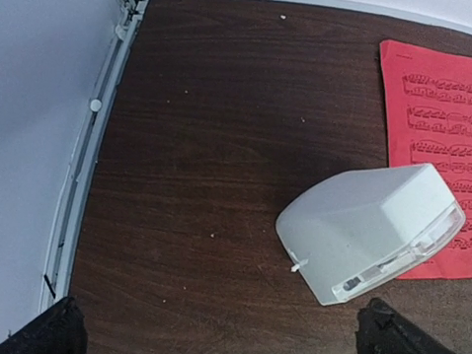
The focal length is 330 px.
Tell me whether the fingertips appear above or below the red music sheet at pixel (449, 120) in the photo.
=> below
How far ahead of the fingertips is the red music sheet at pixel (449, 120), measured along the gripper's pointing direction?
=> about 274 millimetres
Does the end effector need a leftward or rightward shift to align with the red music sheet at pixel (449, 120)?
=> right
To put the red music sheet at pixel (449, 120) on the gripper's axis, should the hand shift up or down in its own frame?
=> down
